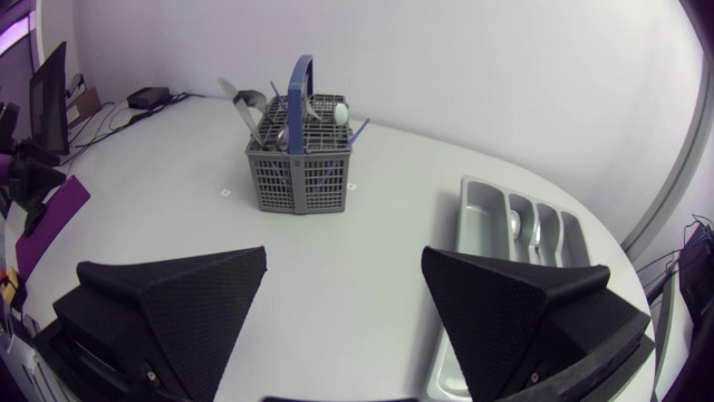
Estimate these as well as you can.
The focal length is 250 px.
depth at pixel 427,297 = 12.0 inches
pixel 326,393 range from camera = 8.2 inches
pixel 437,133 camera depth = 24.9 inches
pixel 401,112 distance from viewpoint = 25.0 inches
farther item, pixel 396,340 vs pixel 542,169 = pixel 542,169
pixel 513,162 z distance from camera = 23.3 inches
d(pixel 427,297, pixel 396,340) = 3.0 inches
